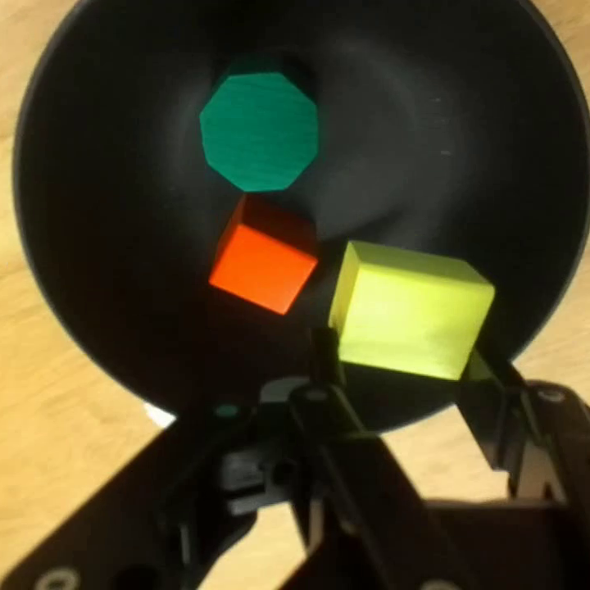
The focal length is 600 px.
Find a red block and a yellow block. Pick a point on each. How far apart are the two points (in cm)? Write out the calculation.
Red block: pixel (264, 270), depth ≈ 22.1 cm
Yellow block: pixel (406, 315), depth ≈ 15.3 cm
Gap across the image ≈ 4.1 cm
Depth gap = 22.1 − 15.3 = 6.8 cm
Distance = √(gap across the image² + depth gap²) = √(4.1² + 6.8²) = 7.9 cm
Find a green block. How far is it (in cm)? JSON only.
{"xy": [259, 136], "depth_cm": 18.9}
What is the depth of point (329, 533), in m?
0.091
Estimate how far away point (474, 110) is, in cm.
20.2
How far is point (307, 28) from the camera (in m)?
0.206
